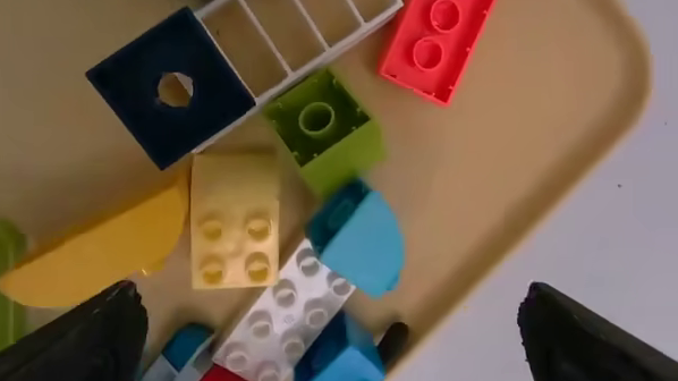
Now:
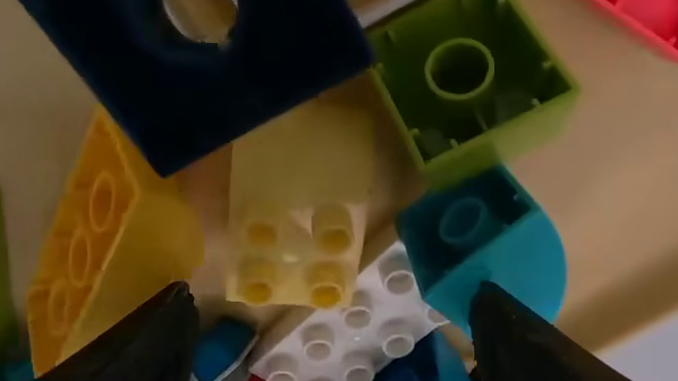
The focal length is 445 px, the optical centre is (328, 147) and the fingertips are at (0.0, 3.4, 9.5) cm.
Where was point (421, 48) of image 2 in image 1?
[296, 111]
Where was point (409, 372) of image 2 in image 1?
[330, 342]
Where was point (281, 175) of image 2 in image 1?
[225, 195]
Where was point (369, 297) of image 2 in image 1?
[292, 283]
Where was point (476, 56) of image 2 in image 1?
[325, 110]
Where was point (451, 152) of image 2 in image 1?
[314, 160]
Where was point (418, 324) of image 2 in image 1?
[330, 301]
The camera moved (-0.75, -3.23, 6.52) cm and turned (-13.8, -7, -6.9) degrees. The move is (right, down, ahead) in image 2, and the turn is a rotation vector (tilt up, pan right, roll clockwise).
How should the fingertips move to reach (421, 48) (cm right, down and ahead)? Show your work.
Match in image 1: (296, 111)
Lens distortion: small
Without the rotation = (296, 111) rotated by (13.8, 7, 6.9) degrees = (362, -2)
Shift in x = 362 - 421 = -59 px
Pixels from centre = 362 - 328 = 34 px
Depth = (focal length * move right - pixels from centre * move ahead) / shift = (445 * (-0.75) - 34 * 6.52) / (-59) = (-333.75 - 221.68) / (-59) = -555.43 / (-59) = 9.4 cm
Right of the camera = (x - centre x) * depth / focal length = (421 - 328) * 9.4 / 445 = 2.0 cm
Down from the camera = (y - centre y) * depth / focal length = (48 - 147) * 9.4 / 445 = -2.1 cm
Offset = (right, down, depth) - fingertips = (2.0, -2.1, 9.4) - (0.0, 3.4, 9.5) = (2.0, -5.5, -0.1) cm
Between the fingers? no
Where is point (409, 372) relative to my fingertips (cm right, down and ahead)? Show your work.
Match in image 1: (330, 342)
Lens distortion: small
Without the rotation = (330, 342) rotated by (13.8, 7, 6.9) degrees = (367, 227)
Shift in y = 227 - 372 = -145 px
Pixels from centre = 227 - 147 = 80 px
Depth = (focal length * move down - pixels from centre * move ahead) / shift = (445 * (-3.23) - 80 * 6.52) / (-145) = (-1437.35 - 521.6) / (-145) = -1958.95 / (-145) = 13.5 cm
Right of the camera = (x - centre x) * depth / focal length = (409 - 328) * 13.5 / 445 = 2.5 cm
Down from the camera = (y - centre y) * depth / focal length = (372 - 147) * 13.5 / 445 = 6.8 cm
Offset = (right, down, depth) - fingertips = (2.5, 6.8, 13.5) - (0.0, 3.4, 9.5) = (2.5, 3.4, 4.0) cm
Between the fingers? no
